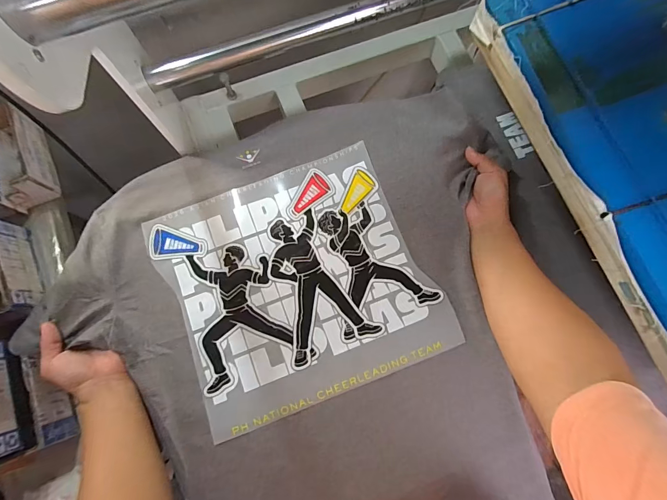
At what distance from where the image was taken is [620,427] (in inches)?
10.26

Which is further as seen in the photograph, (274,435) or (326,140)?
(326,140)

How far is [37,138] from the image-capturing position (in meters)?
0.624

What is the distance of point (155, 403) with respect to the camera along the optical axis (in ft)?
1.426

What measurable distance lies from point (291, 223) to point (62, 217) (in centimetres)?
46.7

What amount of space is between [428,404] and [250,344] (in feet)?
0.776

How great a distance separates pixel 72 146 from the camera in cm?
65.1

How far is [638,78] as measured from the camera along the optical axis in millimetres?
393

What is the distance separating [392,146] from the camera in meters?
0.500

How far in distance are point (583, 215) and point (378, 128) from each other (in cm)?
28.4

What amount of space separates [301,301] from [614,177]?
384 mm

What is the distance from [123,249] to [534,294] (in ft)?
1.670

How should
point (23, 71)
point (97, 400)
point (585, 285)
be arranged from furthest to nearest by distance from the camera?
point (585, 285)
point (97, 400)
point (23, 71)

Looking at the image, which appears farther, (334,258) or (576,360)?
(334,258)

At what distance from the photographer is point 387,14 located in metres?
0.523

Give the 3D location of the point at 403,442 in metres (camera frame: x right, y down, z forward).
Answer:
(0.085, 0.235, 0.423)

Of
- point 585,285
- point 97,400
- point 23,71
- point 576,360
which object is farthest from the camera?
point 585,285

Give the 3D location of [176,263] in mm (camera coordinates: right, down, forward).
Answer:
(-213, 19, 471)

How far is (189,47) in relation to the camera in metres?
0.651

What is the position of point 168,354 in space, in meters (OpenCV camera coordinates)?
(-0.210, 0.134, 0.444)

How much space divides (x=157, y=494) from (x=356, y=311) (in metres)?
0.289

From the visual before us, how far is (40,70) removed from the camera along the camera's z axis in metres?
0.218
